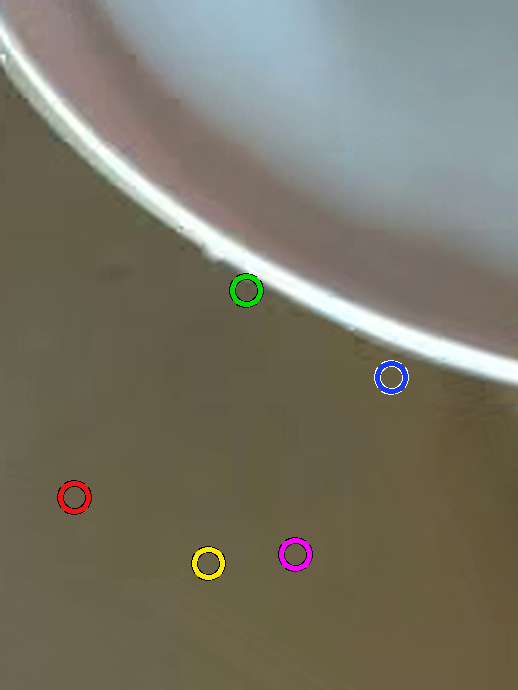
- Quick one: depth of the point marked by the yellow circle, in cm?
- 57.4 cm
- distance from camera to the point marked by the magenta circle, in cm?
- 62.1 cm
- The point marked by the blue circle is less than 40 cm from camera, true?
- no
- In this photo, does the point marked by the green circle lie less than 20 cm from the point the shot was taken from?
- no
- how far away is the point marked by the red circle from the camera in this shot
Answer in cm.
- 51.3 cm
